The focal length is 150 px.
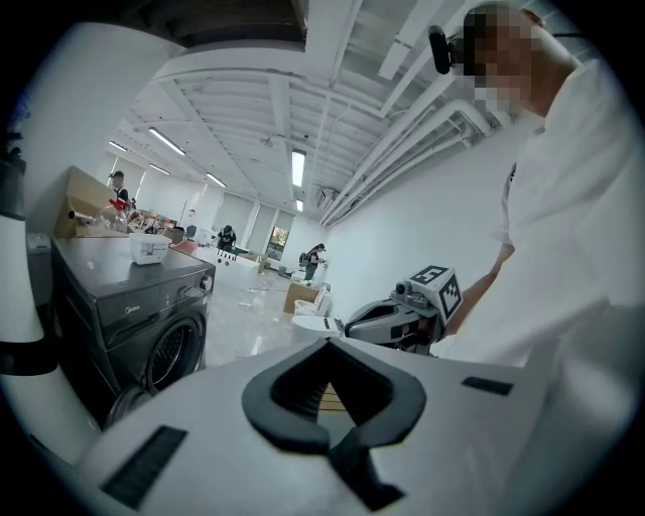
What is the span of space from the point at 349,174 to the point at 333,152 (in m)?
0.625

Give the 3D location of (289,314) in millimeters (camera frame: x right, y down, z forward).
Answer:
(-656, 1072, 2896)

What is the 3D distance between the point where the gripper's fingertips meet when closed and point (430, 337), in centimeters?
17.6

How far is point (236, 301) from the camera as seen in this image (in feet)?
9.065

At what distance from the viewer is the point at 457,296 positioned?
184 mm

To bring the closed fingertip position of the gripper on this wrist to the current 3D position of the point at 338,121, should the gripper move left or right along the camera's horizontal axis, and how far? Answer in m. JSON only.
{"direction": "right", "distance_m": 0.184}

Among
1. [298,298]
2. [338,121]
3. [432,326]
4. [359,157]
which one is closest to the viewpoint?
[432,326]

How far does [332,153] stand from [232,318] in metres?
3.128

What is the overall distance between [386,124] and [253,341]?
3170mm

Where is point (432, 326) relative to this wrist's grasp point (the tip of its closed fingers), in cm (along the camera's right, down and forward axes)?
(14.7, 3.8, 6.8)

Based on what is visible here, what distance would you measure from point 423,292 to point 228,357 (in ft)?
6.385

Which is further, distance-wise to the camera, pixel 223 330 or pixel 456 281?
pixel 223 330

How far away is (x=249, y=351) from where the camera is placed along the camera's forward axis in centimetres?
157.9

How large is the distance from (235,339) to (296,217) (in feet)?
12.783

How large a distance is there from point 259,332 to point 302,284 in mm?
1297

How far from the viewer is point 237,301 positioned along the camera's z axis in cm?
277.4

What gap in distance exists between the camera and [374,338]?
0.602ft

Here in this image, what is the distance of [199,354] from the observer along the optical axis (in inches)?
25.40

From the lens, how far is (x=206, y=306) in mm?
668

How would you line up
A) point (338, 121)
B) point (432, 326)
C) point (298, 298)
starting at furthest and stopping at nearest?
point (298, 298), point (338, 121), point (432, 326)

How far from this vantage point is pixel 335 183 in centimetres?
318.0

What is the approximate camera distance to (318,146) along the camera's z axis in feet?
6.822

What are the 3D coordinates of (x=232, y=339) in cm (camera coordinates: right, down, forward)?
(-117.3, 101.5, 168.4)

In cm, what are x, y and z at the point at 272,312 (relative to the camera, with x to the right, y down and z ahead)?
(-96.9, 100.4, 278.3)

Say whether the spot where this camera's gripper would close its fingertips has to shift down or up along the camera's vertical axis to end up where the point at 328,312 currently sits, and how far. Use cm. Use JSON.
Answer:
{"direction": "down", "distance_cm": 88.0}

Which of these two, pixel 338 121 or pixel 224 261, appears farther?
pixel 224 261

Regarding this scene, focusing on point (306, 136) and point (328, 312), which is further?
point (328, 312)
